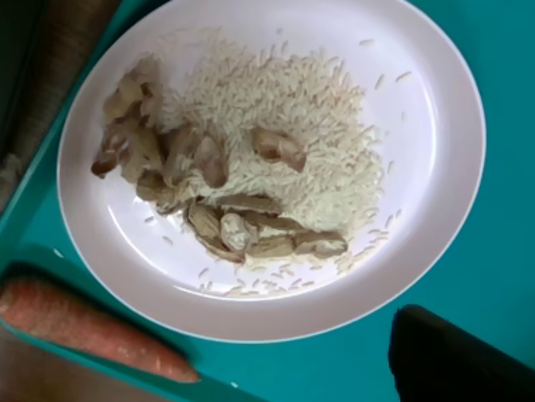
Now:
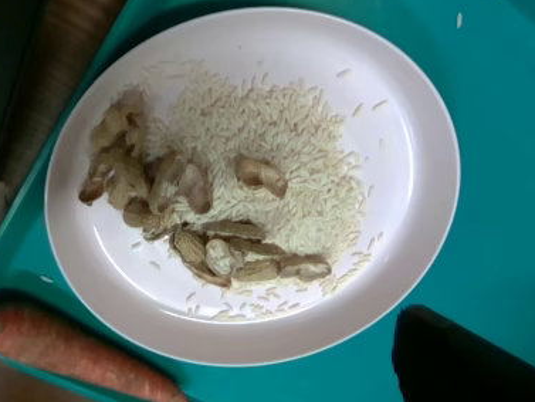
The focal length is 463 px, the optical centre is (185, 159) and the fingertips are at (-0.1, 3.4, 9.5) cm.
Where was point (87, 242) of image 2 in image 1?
[99, 215]
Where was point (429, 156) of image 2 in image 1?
[453, 131]
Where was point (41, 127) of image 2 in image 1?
[54, 97]
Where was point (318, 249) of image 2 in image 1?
[335, 225]
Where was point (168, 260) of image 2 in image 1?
[181, 235]
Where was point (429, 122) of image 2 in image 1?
[454, 95]
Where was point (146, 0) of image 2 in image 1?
out of view
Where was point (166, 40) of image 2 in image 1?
[183, 6]
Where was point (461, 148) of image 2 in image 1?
[488, 121]
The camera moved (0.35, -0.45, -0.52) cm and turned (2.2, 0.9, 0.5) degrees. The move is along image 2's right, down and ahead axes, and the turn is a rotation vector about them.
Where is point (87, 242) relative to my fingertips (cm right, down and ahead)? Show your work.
In image 1: (99, 215)
Lens distortion: small
With the camera's turn undone = (99, 215) rotated by (-2.2, -0.9, -0.5) degrees = (92, 234)
Disparity in y = 234 − 242 = -8 px, too small to triangulate
Estimated depth ≈ 22.5 cm
Right of the camera = (x − centre x) × depth ÷ focal length = (87 − 185) × 22.5 ÷ 463 = -4.8 cm
Down from the camera = (y − centre y) × depth ÷ focal length = (242 − 159) × 22.5 ÷ 463 = 4.0 cm
Offset = (right, down, depth) − fingertips = (-4.8, 4.0, 22.5) − (-0.1, 3.4, 9.5) = (-4.7, 0.6, 13.0) cm
Would closing now pinch that exact spot? no
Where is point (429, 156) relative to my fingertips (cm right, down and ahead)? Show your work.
In image 1: (453, 131)
Lens distortion: small
With the camera's turn undone = (453, 131) rotated by (-2.2, -0.9, -0.5) degrees = (443, 147)
Disparity in x = 443 − 429 = 14 px
Pixels from centre = 443 − 185 = 258 px
Depth = (focal length × move right − pixels from centre × move ahead) ÷ disparity = (463 × 0.35 − 258 × (-0.52)) ÷ 14 = (162.05 − (-134.16)) ÷ 14 = 296.21 ÷ 14 = 21.2 cm
Right of the camera = (x − centre x) × depth ÷ focal length = (429 − 185) × 21.2 ÷ 463 = 11.2 cm
Down from the camera = (y − centre y) × depth ÷ focal length = (156 − 159) × 21.2 ÷ 463 = -0.1 cm
Offset = (right, down, depth) − fingertips = (11.2, -0.1, 21.2) − (-0.1, 3.4, 9.5) = (11.3, -3.5, 11.7) cm
Would closing now pinch that exact spot? no
